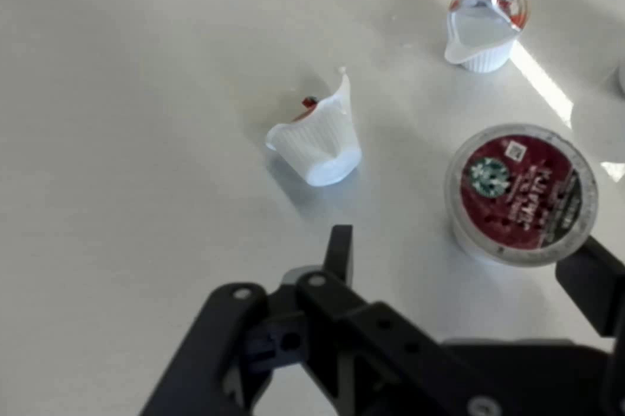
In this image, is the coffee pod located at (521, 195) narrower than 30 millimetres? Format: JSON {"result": false}
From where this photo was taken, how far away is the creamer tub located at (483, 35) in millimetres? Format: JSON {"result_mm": 181}
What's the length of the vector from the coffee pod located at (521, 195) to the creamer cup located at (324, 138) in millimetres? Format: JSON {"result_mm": 85}
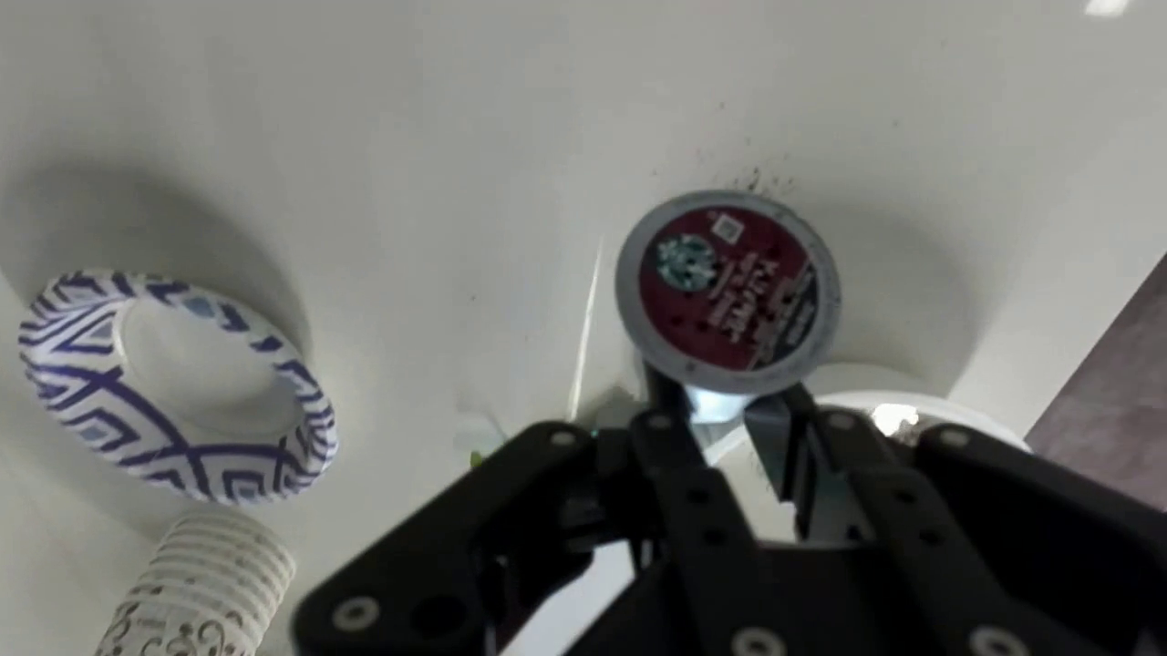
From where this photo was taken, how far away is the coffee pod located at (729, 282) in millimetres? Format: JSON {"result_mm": 138}
